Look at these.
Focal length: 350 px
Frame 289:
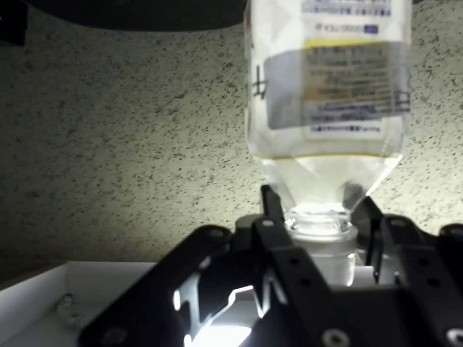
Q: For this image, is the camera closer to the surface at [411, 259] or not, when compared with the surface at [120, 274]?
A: yes
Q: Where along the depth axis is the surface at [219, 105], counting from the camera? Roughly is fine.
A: about 45 centimetres
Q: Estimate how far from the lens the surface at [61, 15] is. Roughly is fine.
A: about 40 centimetres
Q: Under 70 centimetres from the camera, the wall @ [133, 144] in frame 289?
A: yes
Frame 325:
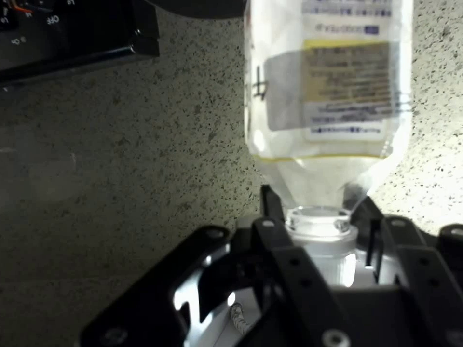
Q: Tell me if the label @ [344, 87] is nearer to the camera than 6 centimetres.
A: no
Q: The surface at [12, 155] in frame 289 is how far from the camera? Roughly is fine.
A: about 46 centimetres
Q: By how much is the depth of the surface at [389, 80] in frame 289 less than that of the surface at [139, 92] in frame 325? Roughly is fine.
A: 32 centimetres
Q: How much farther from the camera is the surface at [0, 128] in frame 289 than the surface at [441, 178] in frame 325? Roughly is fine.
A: 11 centimetres
